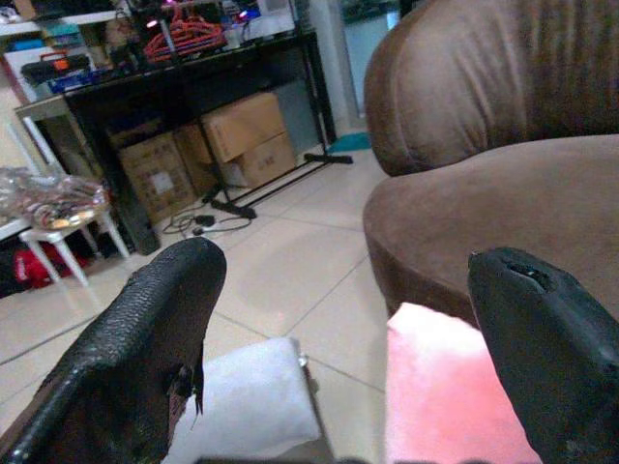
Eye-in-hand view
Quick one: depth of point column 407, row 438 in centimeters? 49.4 centimeters
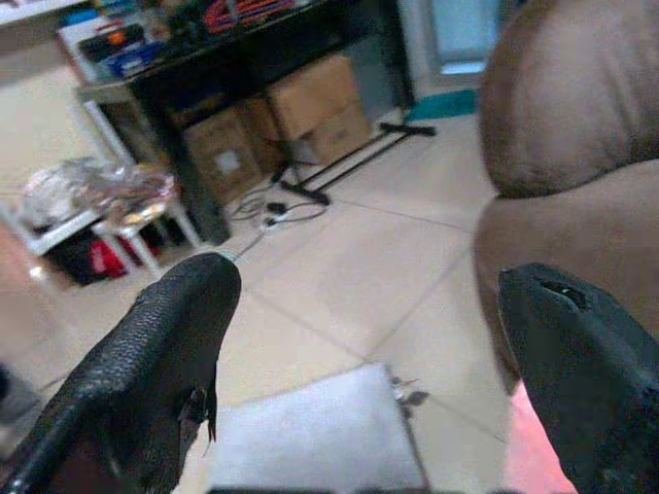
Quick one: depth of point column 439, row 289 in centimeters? 118.2 centimeters
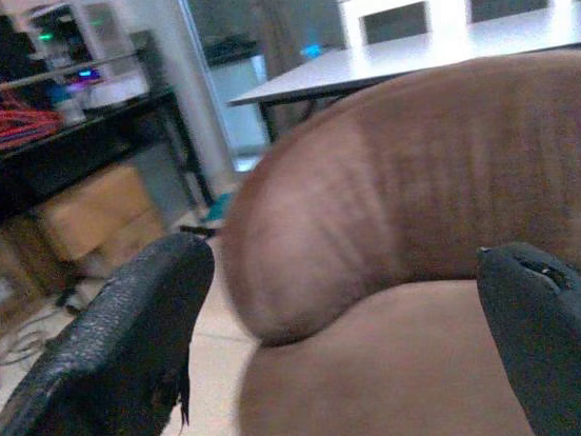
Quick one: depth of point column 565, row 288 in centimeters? 7.2 centimeters
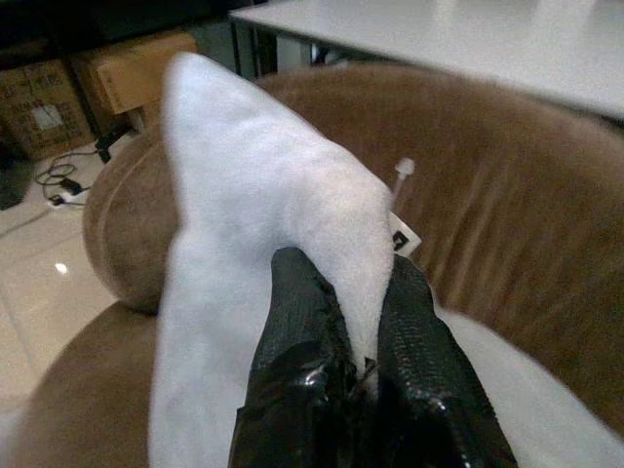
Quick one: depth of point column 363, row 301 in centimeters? 6.6 centimeters
